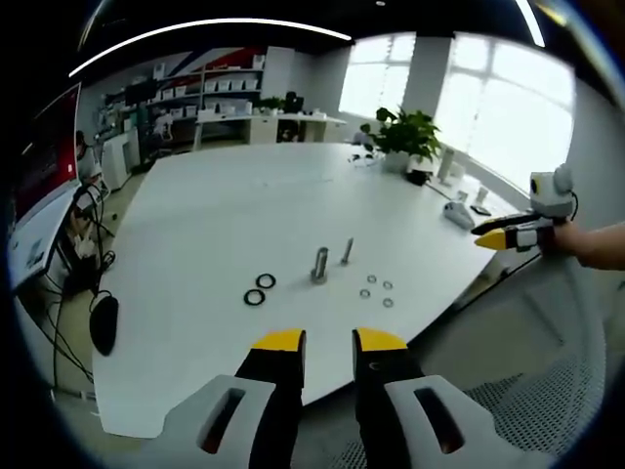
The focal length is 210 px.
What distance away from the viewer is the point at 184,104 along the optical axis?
3.218 meters

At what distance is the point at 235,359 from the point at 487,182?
2801mm

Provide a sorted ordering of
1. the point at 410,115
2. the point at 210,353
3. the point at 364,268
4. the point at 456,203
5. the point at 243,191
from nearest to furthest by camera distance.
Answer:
the point at 210,353
the point at 364,268
the point at 243,191
the point at 456,203
the point at 410,115

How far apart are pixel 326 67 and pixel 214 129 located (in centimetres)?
302.9

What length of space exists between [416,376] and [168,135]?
198.51 inches

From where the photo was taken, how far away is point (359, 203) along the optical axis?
632mm

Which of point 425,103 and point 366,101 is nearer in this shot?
point 425,103

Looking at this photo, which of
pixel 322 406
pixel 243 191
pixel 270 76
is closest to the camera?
pixel 322 406

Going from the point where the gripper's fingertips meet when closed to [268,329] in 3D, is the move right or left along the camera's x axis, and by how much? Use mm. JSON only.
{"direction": "left", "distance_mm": 82}

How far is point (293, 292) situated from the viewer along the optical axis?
1.090ft

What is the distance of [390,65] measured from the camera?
97.14 inches

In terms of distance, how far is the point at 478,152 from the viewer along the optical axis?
1888 millimetres

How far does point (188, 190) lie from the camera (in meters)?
0.548

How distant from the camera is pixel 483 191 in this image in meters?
1.006

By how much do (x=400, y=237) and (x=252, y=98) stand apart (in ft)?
17.047

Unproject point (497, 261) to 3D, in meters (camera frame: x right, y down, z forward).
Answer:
(1.814, 0.243, 1.644)

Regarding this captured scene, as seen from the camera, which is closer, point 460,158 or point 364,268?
point 364,268

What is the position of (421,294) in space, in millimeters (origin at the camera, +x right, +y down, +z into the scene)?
(186, 110, 369)

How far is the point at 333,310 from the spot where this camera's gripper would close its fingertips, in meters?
0.204

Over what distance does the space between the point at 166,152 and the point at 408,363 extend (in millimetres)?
4903

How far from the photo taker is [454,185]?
3.679ft

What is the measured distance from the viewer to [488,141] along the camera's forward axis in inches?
67.30

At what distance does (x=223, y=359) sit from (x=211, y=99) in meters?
5.426

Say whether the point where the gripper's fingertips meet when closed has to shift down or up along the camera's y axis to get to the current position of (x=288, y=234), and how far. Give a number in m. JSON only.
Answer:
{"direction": "up", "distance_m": 0.058}

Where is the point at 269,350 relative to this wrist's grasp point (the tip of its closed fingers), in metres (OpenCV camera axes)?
(-0.025, 0.002, -0.040)

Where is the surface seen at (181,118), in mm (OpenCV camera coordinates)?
(-3447, -2831, 3378)
